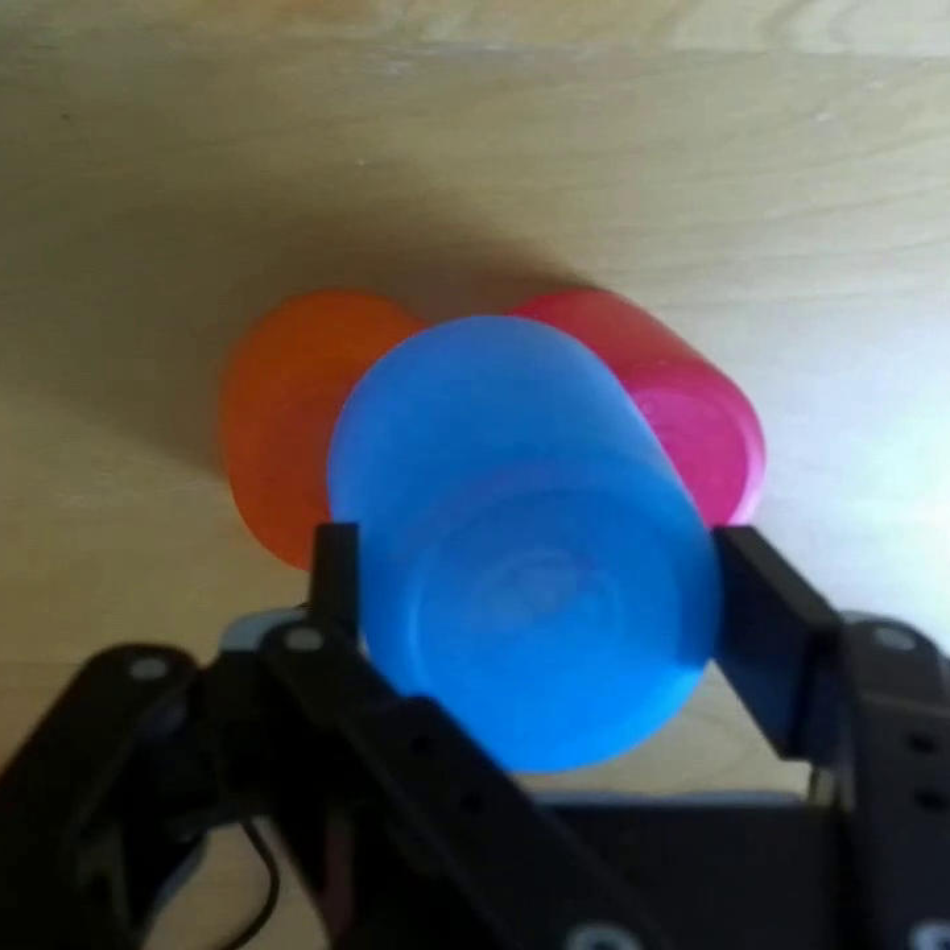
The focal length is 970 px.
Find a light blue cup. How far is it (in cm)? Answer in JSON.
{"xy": [540, 571], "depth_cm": 14.8}
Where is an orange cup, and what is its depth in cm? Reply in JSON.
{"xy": [329, 331], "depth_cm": 25.4}
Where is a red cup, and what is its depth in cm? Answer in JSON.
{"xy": [693, 404], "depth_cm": 23.0}
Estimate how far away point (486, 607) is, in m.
0.15
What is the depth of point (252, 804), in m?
0.12
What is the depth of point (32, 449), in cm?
31.4
